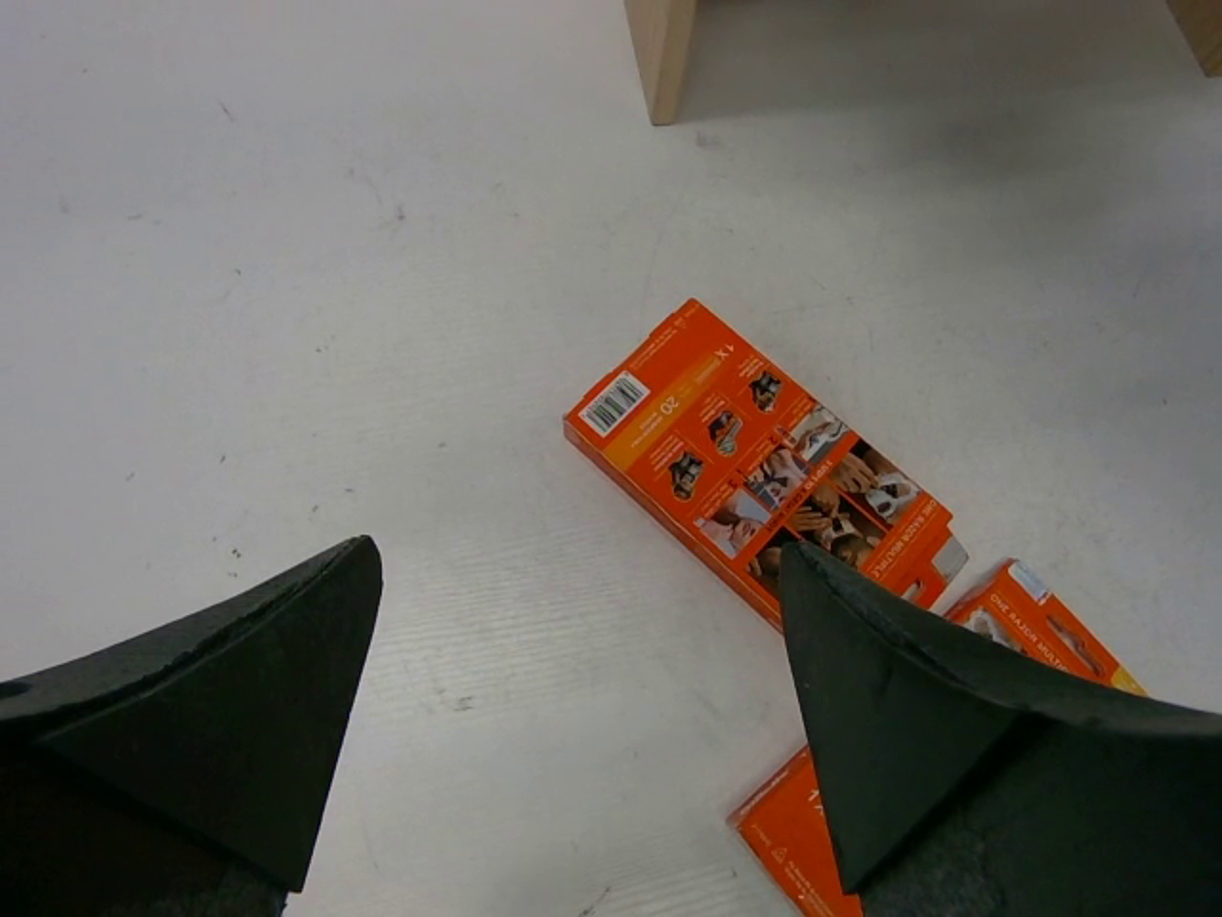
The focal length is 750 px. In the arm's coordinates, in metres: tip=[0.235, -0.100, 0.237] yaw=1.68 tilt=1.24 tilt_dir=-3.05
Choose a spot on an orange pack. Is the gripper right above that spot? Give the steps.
Orange pack: at (718, 444)
Where the gripper would land: (573, 666)
Error right in the picture ≈ 0.068 m
Error up in the picture ≈ 0.105 m
Picture right, in the arm's axes = (cos(yaw), sin(yaw)) = (cos(1.68), sin(1.68)) = (-0.109, 0.994)
Picture up, in the arm's axes = (-sin(yaw), cos(yaw)) = (-0.994, -0.109)
Move = error right · picture right + error up · picture up = 0.068 · (-0.109, 0.994) + 0.105 · (-0.994, -0.109) = (-0.112, 0.056) m
New position = tip + move = (0.235, -0.100) + (-0.112, 0.056) = (0.123, -0.044) m
Length of the move = √((-0.112)² + 0.056²) = 0.125 m
Lined up (within 0.02 m)? 0.125 ≥ 0.02, so no
